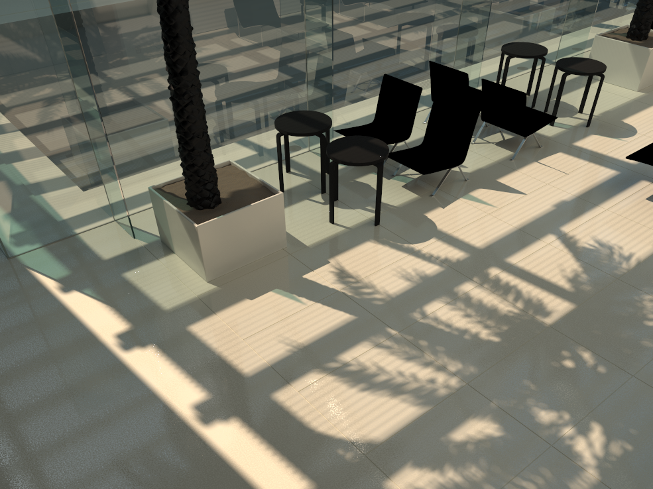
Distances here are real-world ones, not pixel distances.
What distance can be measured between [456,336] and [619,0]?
9.54 meters

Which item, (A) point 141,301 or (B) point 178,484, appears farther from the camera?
(A) point 141,301

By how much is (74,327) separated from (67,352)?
33cm

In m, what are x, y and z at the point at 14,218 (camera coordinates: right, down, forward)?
(-3.22, -0.25, 6.12)

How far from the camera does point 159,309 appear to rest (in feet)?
18.1

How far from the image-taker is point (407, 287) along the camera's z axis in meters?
5.74

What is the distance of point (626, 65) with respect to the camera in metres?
10.1

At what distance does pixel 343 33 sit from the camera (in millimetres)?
7921

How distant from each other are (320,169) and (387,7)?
7.46ft

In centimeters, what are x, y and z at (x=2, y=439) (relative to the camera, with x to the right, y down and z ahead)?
(-246, 147, 421)

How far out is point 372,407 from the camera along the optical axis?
14.6ft

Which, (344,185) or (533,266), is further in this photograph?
(344,185)

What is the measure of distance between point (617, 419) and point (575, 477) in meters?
0.72

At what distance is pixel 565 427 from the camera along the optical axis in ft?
14.0

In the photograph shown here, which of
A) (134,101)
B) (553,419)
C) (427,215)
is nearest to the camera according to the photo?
(553,419)

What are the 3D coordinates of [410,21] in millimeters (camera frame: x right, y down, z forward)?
(1140, -2982, 8581)

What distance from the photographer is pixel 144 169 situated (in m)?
6.86

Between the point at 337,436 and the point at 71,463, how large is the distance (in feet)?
6.43

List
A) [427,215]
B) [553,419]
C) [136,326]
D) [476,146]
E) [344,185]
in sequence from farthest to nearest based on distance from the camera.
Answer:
[476,146] → [344,185] → [427,215] → [136,326] → [553,419]

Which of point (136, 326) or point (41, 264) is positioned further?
point (41, 264)

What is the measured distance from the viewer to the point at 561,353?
4939mm

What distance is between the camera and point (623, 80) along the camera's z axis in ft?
33.6

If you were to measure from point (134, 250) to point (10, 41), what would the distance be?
213 cm
